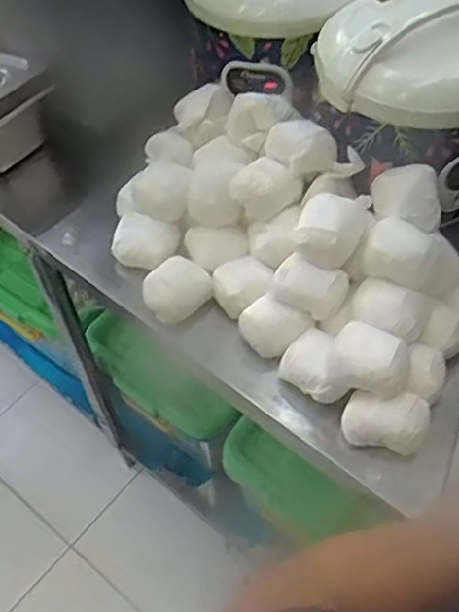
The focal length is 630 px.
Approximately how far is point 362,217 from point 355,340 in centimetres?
15.5

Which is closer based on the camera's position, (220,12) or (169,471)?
(220,12)

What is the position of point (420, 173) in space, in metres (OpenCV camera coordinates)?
(0.217, -0.150, 0.714)

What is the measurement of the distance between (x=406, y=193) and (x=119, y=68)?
1.485 ft

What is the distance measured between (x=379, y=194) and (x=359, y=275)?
0.320 feet

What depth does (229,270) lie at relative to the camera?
771 mm

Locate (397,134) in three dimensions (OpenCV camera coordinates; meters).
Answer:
(0.189, -0.192, 0.708)

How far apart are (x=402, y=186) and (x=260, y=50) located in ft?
0.898

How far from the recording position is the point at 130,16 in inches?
33.26

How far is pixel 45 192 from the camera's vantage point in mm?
1027

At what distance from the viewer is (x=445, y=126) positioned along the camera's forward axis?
27.02 inches

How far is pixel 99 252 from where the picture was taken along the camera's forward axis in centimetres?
84.0

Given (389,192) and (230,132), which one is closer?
(389,192)

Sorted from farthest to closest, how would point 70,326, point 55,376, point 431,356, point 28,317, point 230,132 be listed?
point 55,376 → point 28,317 → point 70,326 → point 230,132 → point 431,356

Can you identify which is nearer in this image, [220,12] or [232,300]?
[232,300]

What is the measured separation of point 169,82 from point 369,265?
417 mm

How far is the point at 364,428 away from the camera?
649 mm

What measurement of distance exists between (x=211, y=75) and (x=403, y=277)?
1.333ft

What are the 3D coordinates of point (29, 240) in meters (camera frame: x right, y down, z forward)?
(-0.280, -0.091, 0.883)

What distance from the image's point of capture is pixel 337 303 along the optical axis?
0.713 m

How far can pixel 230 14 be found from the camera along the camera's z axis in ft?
2.787

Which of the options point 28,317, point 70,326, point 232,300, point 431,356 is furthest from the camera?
point 28,317

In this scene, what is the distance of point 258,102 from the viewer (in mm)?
810
